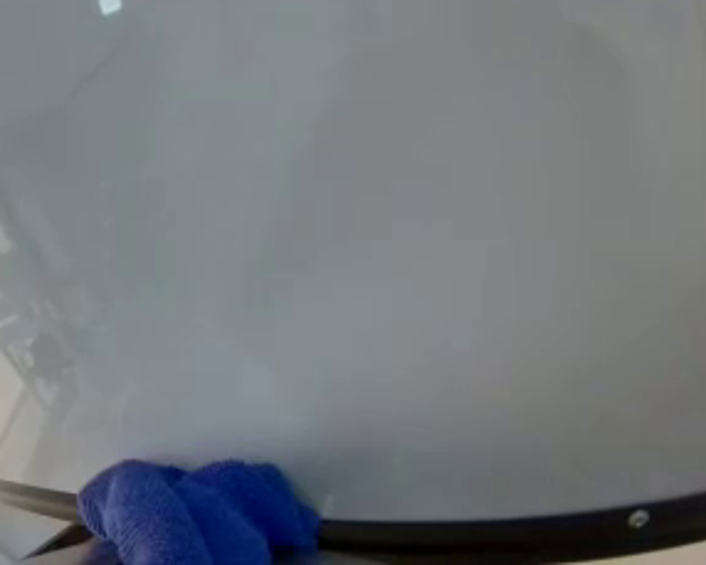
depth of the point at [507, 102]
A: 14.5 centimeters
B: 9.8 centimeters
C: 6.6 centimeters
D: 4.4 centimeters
C

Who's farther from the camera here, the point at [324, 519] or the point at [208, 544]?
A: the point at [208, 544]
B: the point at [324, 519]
B

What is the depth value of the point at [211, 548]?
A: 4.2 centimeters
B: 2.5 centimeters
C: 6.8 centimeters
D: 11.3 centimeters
C

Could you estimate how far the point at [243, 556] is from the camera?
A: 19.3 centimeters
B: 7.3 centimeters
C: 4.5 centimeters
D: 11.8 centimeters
B

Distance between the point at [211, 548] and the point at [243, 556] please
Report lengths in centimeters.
0.9 centimeters

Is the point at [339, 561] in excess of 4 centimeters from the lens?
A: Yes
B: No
A

